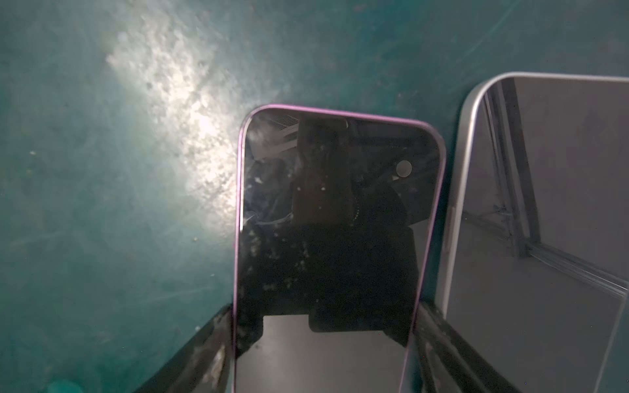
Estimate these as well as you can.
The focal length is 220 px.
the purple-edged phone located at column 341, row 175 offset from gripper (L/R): 0.7 centimetres to the right.
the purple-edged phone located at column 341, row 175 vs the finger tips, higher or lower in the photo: Higher.
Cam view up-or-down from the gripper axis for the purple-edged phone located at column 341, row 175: Up.
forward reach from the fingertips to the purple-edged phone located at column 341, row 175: 1.1 centimetres.
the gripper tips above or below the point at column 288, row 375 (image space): Above.
